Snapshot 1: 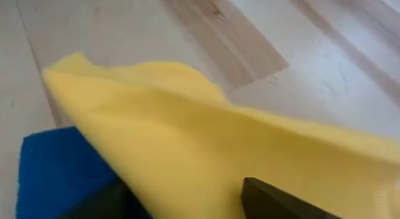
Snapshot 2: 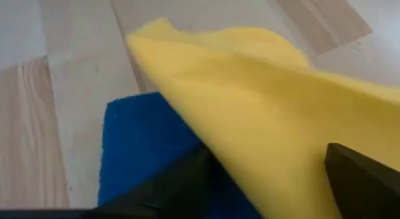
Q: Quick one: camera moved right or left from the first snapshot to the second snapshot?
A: left
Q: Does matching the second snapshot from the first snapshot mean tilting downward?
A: yes
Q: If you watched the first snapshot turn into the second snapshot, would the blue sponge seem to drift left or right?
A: right
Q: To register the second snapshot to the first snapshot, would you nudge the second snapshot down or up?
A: down
